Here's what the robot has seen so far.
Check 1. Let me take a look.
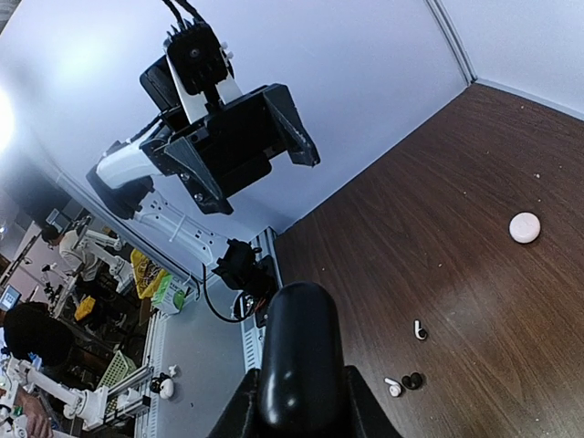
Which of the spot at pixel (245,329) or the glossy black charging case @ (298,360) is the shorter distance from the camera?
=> the glossy black charging case @ (298,360)
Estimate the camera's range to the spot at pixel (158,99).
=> 0.299 m
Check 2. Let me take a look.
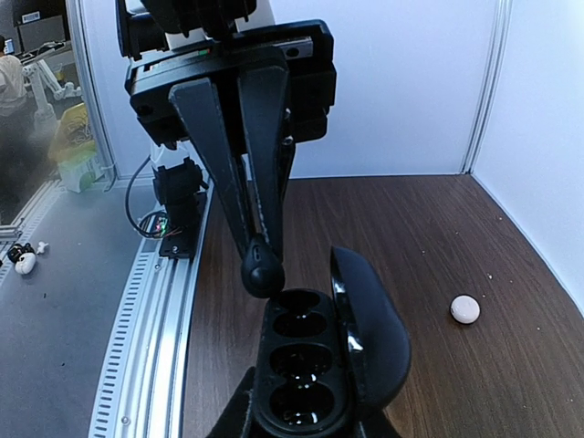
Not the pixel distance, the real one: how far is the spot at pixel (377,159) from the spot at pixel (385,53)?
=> 0.281 m
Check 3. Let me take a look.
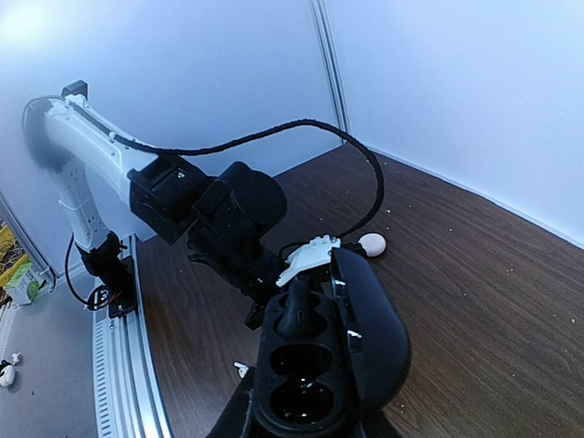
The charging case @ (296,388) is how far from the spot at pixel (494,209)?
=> 0.620 m
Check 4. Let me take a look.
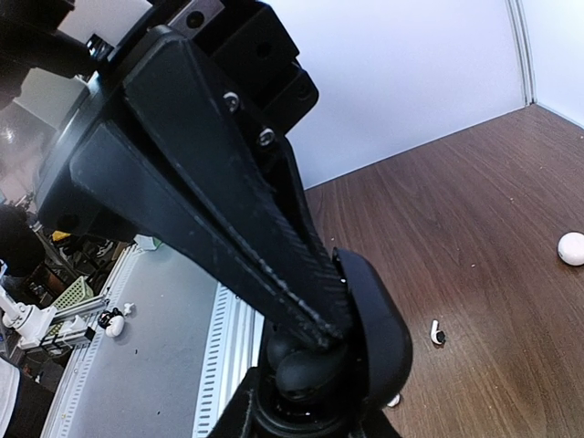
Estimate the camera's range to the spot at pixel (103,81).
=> 0.068 m
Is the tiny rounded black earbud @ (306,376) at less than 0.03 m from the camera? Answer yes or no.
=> no
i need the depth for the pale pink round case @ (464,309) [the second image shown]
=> 0.422 m
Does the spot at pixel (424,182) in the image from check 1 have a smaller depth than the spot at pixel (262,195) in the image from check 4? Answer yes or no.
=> no
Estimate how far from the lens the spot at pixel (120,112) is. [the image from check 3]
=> 0.648 m
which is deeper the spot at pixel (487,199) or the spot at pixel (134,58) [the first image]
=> the spot at pixel (134,58)
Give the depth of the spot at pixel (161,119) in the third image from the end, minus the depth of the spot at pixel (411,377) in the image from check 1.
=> -0.226 m
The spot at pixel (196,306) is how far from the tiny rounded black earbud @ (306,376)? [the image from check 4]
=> 0.538 m
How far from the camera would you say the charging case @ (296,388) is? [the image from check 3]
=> 0.067 m
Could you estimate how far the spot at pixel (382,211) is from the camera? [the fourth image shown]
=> 0.538 m
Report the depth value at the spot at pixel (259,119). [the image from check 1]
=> 0.238 m
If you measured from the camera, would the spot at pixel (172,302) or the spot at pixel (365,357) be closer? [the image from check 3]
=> the spot at pixel (365,357)
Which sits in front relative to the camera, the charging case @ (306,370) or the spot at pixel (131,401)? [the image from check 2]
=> the charging case @ (306,370)
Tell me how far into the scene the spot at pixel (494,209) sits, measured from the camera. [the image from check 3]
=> 0.538 m
